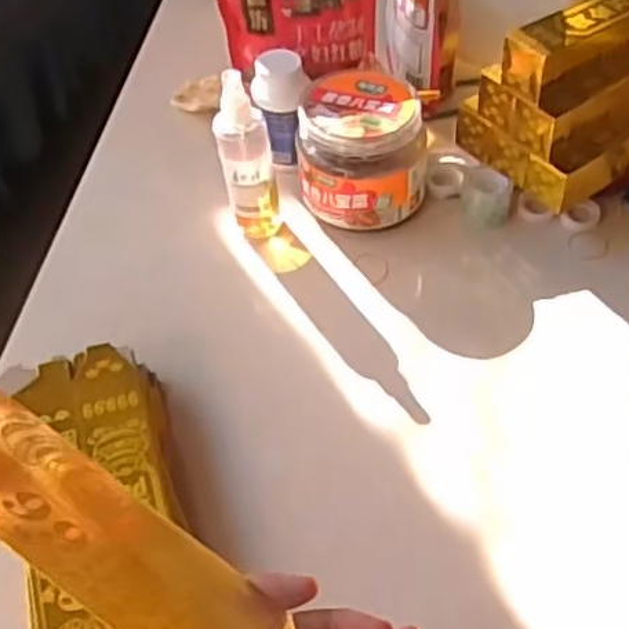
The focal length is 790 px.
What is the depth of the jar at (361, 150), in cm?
68.6
